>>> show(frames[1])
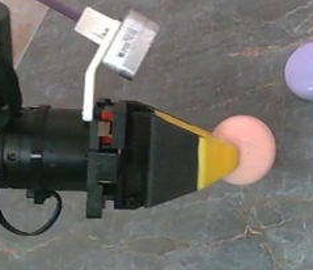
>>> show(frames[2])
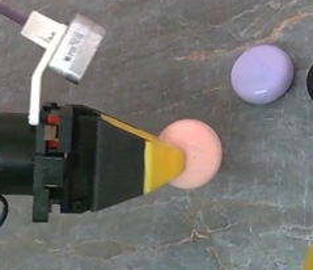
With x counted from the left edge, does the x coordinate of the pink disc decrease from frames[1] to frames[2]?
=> yes
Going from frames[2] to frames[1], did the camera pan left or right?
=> left
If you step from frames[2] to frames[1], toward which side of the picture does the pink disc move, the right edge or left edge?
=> right edge
